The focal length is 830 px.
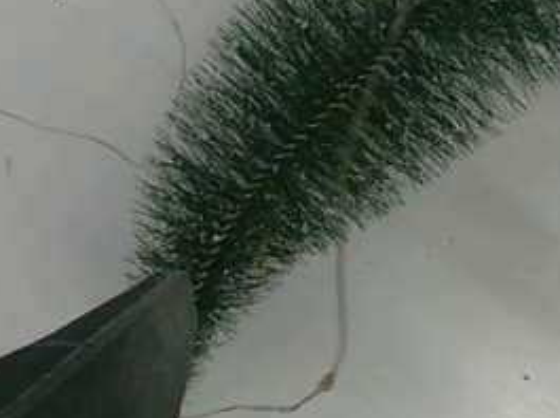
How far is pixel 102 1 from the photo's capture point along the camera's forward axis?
386 millimetres

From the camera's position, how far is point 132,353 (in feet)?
0.403

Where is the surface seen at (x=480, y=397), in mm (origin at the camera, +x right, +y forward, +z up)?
(85, 344, -81)

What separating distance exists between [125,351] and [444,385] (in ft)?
0.819

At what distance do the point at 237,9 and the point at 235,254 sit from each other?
11.8 centimetres

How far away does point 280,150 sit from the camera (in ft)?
1.080

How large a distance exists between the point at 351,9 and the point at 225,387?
0.545 feet

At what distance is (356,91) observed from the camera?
322 mm

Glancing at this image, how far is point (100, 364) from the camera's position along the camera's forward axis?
111mm

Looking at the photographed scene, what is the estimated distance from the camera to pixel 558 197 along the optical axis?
351 mm

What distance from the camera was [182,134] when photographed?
0.374 metres

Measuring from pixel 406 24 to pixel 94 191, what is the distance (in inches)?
6.12

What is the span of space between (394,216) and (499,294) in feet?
0.187

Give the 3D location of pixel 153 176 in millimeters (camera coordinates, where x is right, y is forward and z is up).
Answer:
(-55, 374, 14)

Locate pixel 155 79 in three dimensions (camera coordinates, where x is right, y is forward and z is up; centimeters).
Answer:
(-5.5, 37.9, 5.8)

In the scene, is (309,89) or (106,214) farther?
(106,214)

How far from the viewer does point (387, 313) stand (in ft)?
1.159

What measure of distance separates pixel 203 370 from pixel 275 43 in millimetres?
141

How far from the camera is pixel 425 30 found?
31.6 centimetres

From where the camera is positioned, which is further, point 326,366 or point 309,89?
point 326,366
